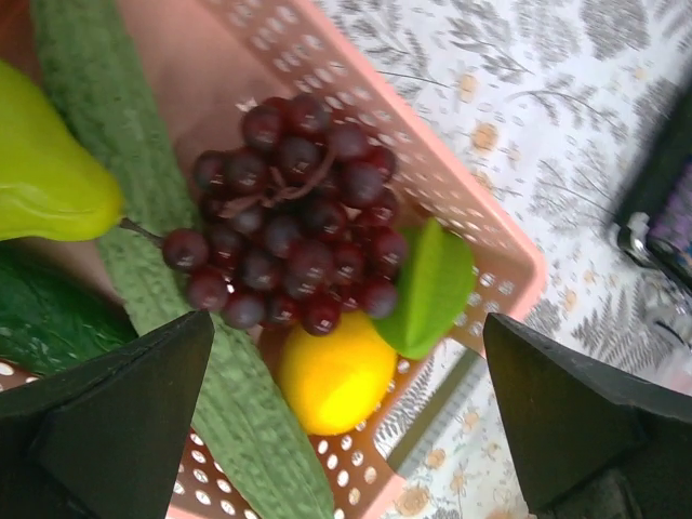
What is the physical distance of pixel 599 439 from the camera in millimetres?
79

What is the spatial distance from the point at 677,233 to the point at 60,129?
410 millimetres

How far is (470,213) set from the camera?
0.816 feet

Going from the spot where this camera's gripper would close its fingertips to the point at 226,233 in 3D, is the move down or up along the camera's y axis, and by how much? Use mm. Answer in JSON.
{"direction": "up", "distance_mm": 32}

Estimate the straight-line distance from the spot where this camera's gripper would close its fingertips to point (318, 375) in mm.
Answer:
108

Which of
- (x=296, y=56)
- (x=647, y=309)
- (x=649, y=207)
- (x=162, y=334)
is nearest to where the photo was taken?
(x=162, y=334)

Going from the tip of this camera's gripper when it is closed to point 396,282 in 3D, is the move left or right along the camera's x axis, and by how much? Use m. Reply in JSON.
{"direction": "right", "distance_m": 0.027}

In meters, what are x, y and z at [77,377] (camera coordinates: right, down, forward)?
(-0.052, 0.023, 0.090)

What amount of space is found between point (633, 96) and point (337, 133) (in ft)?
0.95

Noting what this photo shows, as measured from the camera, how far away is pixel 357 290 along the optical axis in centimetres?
23.3

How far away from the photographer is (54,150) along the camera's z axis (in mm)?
167

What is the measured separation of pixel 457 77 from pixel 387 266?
0.15 metres

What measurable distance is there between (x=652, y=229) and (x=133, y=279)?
372 millimetres

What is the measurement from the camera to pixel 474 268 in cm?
28.0

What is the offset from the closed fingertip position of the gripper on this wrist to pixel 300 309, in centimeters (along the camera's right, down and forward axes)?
(-2.3, 0.5, 8.2)

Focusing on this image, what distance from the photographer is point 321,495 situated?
0.23 meters

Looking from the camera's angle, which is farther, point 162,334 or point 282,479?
point 282,479

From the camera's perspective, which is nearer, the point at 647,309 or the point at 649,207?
the point at 649,207

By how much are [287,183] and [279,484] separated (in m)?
0.14

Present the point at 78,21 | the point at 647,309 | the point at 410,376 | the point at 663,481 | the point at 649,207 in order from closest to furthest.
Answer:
the point at 663,481
the point at 78,21
the point at 410,376
the point at 649,207
the point at 647,309

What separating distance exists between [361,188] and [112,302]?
0.14 meters

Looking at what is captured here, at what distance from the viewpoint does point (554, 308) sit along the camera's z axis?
1.264 ft

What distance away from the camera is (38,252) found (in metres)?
0.23

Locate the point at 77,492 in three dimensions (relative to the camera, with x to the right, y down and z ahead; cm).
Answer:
(-4.5, 3.9, 7.8)

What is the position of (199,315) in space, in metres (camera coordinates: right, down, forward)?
(-0.044, 0.017, 0.140)

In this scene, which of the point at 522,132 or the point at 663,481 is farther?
the point at 522,132

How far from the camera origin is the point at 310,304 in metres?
0.23
